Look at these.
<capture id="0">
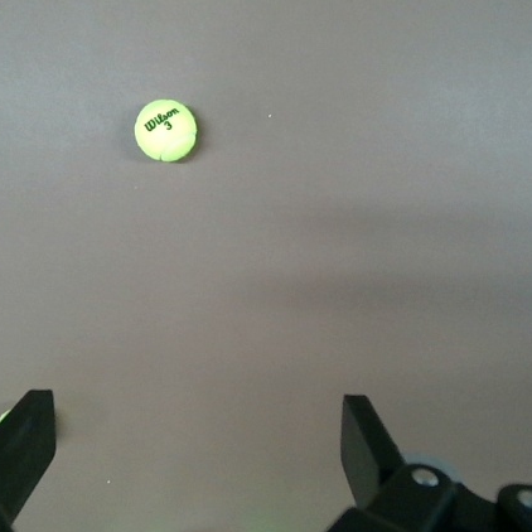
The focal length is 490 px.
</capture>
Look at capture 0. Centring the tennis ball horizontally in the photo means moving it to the right.
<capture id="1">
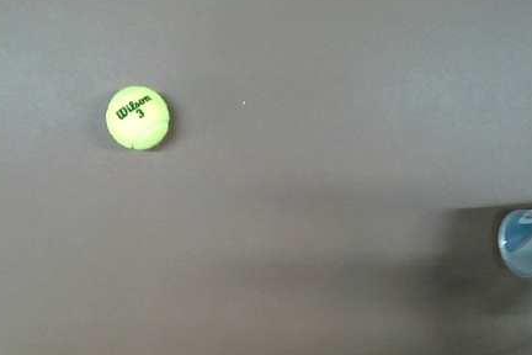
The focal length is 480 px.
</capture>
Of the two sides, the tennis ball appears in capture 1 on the left.
